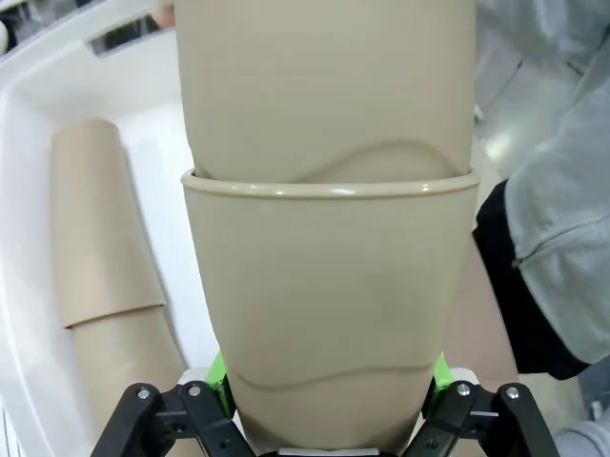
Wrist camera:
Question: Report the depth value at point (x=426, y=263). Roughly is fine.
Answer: 7 cm.

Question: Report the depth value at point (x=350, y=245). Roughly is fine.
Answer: 6 cm.

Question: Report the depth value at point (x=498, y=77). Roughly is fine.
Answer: 231 cm.

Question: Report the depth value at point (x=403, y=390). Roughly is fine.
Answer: 9 cm.

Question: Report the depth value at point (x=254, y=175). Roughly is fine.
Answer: 6 cm.

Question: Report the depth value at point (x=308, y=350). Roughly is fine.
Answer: 8 cm.

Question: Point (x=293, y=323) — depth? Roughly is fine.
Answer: 7 cm.

